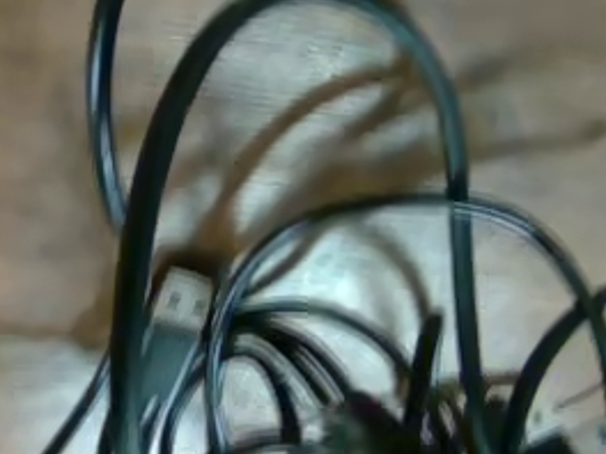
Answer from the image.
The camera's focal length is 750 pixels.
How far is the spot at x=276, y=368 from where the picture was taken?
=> The depth is 18.5 centimeters.
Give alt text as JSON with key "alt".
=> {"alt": "Blurry close-up of tangled dark cables on a light brown surface"}
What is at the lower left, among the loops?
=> It is a USB connector with a metal end.
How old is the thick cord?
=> Can't tell from the photo.
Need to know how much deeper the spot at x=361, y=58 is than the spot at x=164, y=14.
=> 2.1 centimeters more distance.
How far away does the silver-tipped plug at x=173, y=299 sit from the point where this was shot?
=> Close to 15.9 centimeters.
